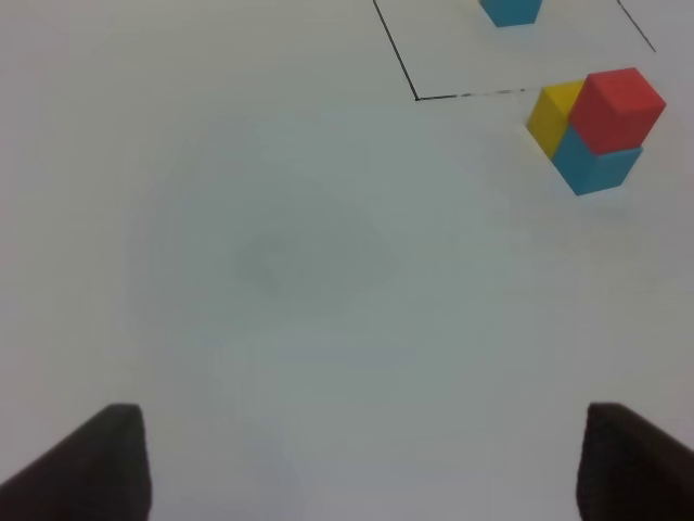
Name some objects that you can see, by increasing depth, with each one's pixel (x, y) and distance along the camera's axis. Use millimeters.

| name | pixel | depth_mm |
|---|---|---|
| red cube | [614, 111] | 437 |
| blue cube | [585, 172] | 477 |
| yellow cube | [548, 123] | 495 |

